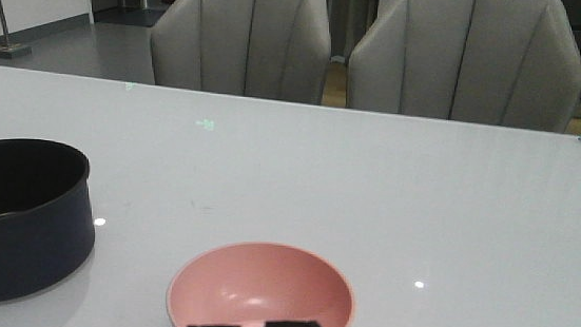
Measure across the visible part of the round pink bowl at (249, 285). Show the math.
True size: about 13.4 cm
Edge pixels: (169, 311), (348, 285)
Size in the image = sqrt((348 - 169)^2 + (311 - 285)^2) = 181 px
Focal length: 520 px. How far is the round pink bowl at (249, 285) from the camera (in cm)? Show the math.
Depth = focal length * true size / size in the image = 520 * 13.4 / 181 = 38.5 cm
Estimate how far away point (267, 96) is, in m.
1.382
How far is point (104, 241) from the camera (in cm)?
53.1
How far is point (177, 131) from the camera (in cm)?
79.3
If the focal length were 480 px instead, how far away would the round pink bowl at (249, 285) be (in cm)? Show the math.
Depth = focal length * true size / size in the image = 480 * 13.4 / 181 = 35.5 cm
